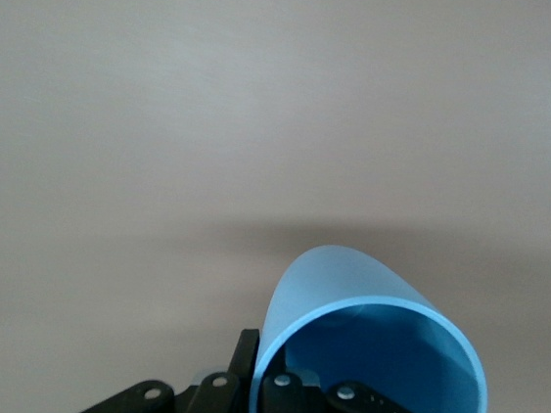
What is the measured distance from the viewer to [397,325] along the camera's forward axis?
0.195 meters

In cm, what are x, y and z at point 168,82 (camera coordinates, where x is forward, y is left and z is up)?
(34.2, 9.5, 11.1)

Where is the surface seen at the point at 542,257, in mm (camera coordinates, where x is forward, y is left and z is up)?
(369, -267, -52)

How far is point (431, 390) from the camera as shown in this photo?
15.7 cm

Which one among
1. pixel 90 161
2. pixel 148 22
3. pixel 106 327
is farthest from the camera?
pixel 106 327

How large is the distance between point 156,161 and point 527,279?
38.3 centimetres

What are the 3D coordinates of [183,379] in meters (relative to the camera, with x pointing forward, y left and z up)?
(0.393, 0.095, -0.180)

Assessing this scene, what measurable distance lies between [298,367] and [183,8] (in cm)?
30.3

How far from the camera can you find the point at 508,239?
36.6 cm

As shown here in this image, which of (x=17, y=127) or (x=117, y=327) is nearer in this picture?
(x=17, y=127)

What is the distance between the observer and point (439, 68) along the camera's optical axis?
339 mm

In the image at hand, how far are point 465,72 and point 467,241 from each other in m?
0.159

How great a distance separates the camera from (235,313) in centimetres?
38.1

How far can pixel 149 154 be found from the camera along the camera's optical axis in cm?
35.3

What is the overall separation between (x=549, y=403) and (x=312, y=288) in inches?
16.45

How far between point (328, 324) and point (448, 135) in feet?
0.725

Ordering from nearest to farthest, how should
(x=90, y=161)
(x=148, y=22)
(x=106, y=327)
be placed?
1. (x=148, y=22)
2. (x=90, y=161)
3. (x=106, y=327)

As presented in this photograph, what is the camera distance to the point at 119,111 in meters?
0.346

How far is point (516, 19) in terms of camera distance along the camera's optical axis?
33.0 cm

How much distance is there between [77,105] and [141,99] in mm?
58

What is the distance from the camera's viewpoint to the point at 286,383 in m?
0.117

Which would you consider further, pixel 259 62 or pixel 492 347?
pixel 492 347
